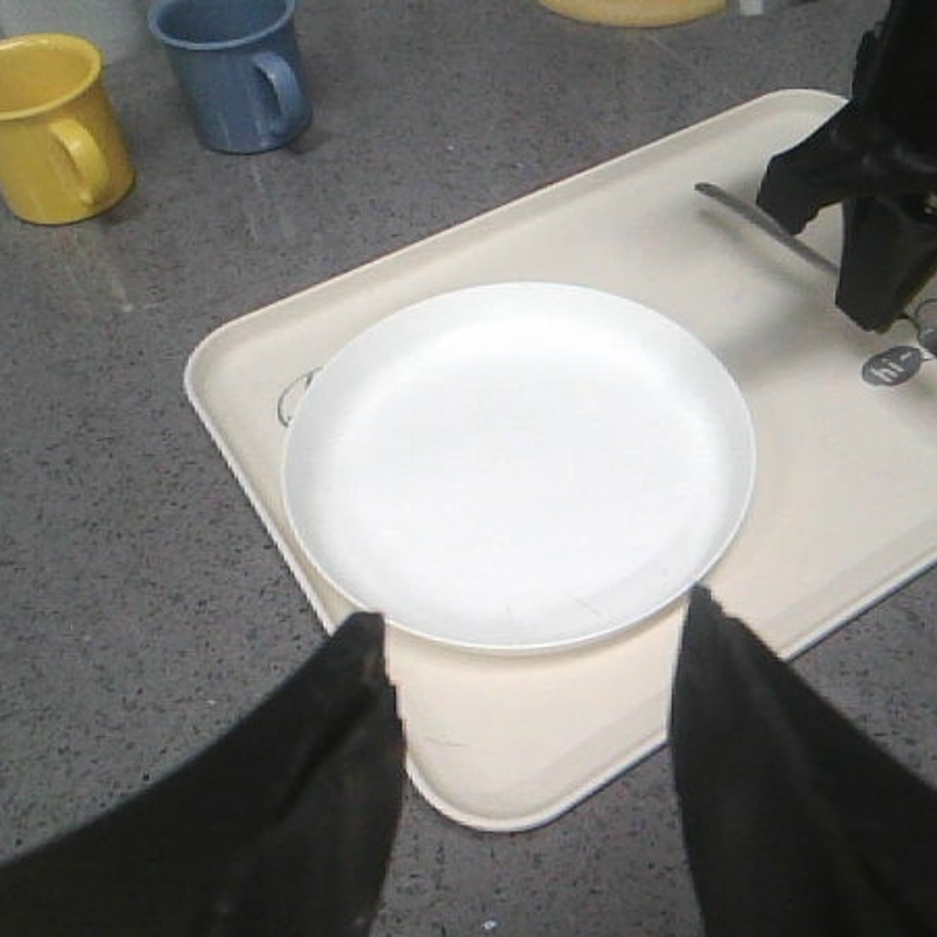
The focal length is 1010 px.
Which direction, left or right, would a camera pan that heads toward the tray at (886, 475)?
right
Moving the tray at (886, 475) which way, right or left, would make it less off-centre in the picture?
left
